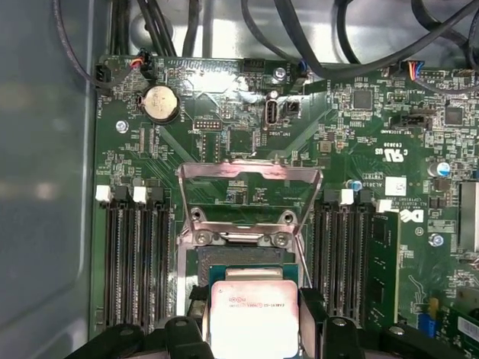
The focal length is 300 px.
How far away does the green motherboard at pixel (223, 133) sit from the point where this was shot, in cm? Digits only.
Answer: 18.5
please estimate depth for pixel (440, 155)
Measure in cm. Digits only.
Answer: 18.8
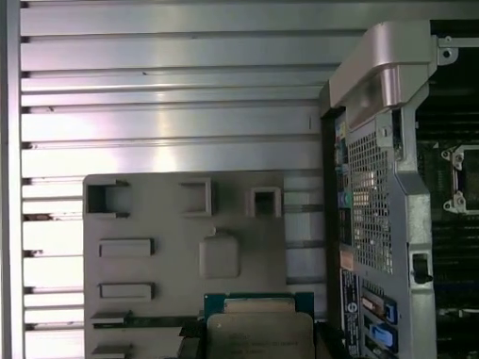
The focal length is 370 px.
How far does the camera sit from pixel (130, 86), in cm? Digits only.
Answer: 41.8
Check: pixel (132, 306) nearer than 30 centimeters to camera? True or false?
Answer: False
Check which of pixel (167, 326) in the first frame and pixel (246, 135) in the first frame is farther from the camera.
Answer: pixel (246, 135) in the first frame
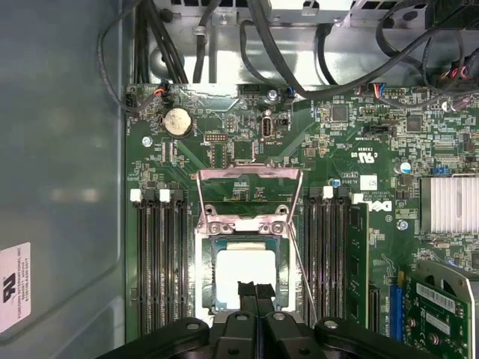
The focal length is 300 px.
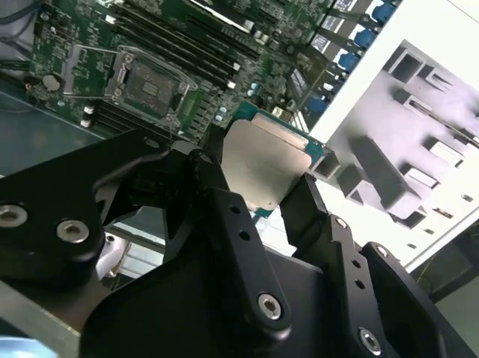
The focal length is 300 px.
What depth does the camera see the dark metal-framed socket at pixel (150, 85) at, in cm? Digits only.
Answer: 36.7
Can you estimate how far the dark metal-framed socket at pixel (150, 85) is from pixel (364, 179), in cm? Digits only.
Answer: 31.0
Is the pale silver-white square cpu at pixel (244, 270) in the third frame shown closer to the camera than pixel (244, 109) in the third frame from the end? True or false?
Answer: True
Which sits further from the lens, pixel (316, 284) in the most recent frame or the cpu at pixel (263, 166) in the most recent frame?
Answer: cpu at pixel (263, 166) in the most recent frame
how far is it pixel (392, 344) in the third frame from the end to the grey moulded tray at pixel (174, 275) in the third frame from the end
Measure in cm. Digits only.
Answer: 22.7
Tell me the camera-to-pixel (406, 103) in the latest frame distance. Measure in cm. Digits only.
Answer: 35.9
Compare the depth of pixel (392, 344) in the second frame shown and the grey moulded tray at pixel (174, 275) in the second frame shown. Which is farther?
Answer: grey moulded tray at pixel (174, 275) in the second frame shown
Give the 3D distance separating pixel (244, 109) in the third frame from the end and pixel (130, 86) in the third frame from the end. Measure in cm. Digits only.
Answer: 13.0
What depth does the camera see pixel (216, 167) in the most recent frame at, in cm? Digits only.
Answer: 10.7
